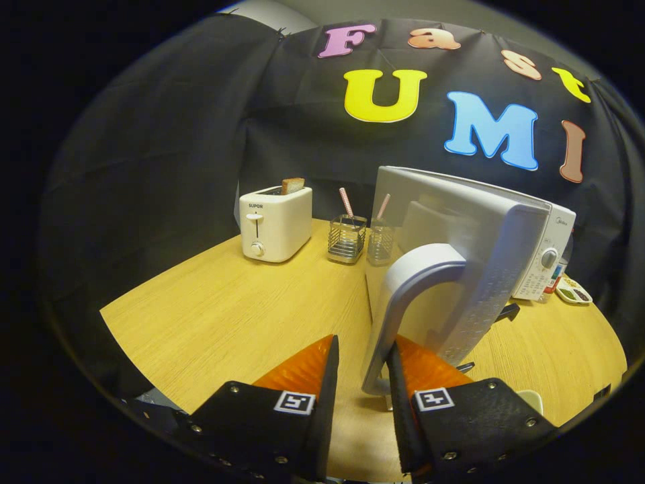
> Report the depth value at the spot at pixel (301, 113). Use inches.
Somewhere near 29 inches.
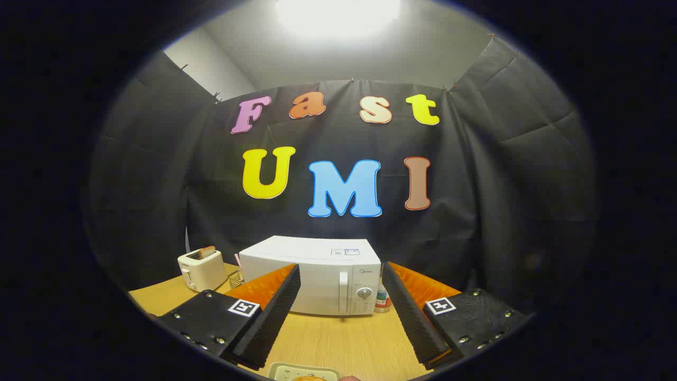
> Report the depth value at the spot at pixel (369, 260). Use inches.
Somewhere near 16 inches.
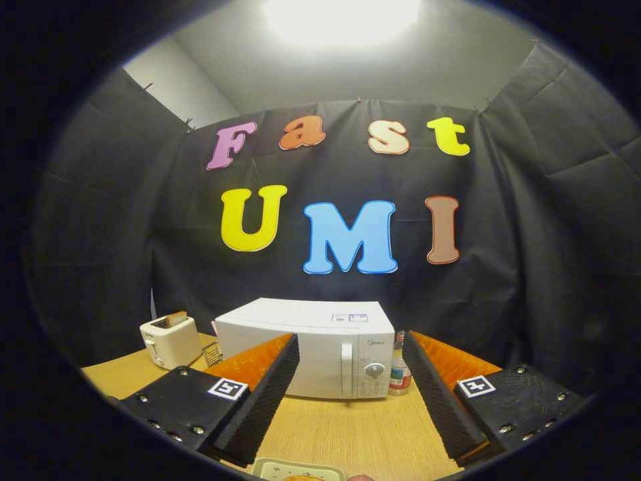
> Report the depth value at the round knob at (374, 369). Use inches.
Somewhere near 14 inches.
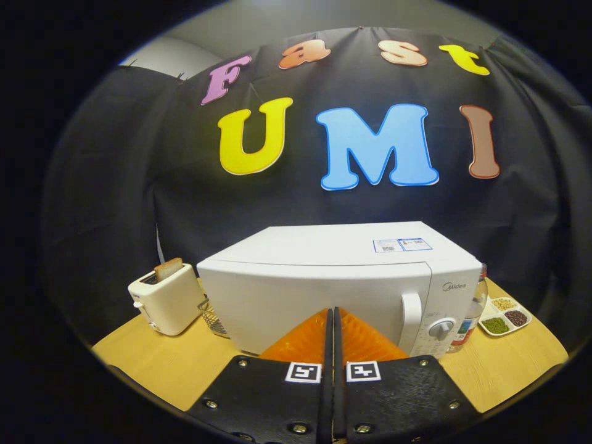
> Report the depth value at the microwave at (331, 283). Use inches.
Somewhere near 8 inches.
